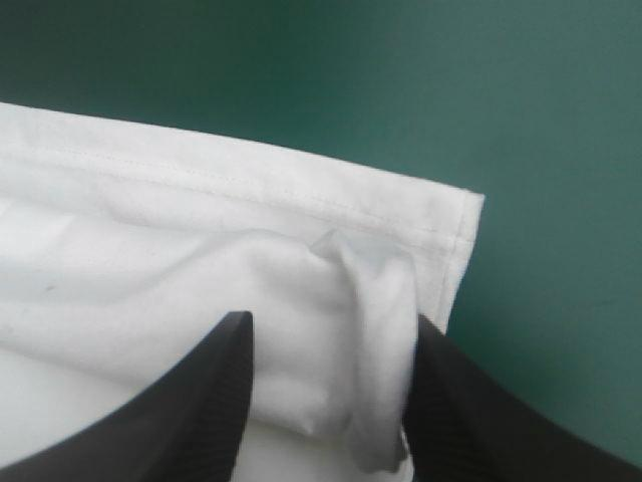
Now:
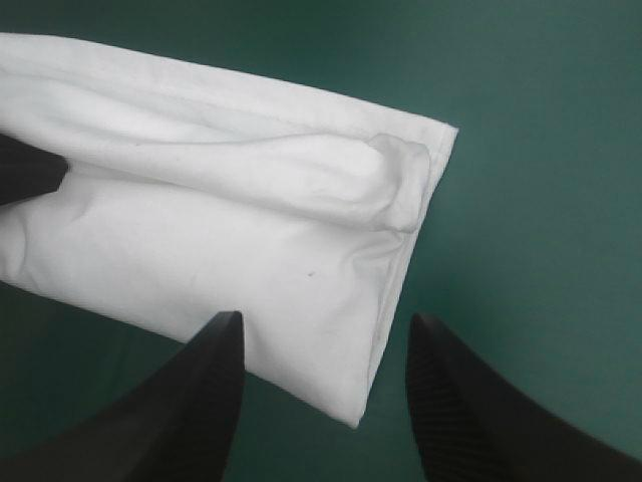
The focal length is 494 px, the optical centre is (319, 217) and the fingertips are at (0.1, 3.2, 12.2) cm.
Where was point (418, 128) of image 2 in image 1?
[422, 198]
